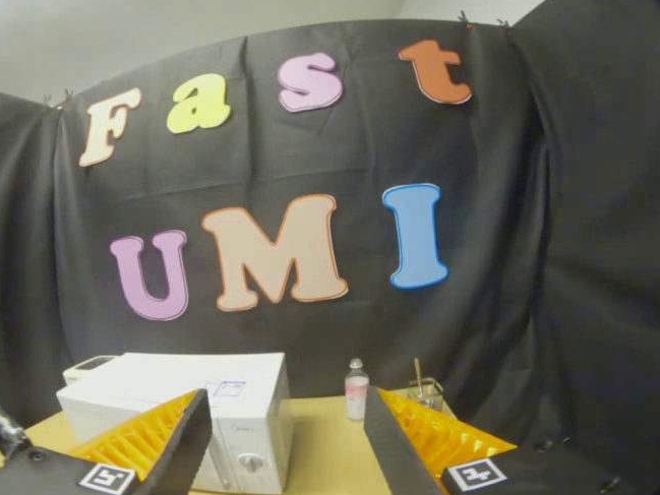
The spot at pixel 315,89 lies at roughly 875 millimeters from the camera.
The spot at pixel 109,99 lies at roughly 918 millimeters from the camera.
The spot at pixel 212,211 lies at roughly 887 millimeters from the camera.
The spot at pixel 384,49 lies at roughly 847 millimeters from the camera.
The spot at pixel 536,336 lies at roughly 822 millimeters from the camera.
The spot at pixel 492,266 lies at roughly 840 millimeters from the camera.
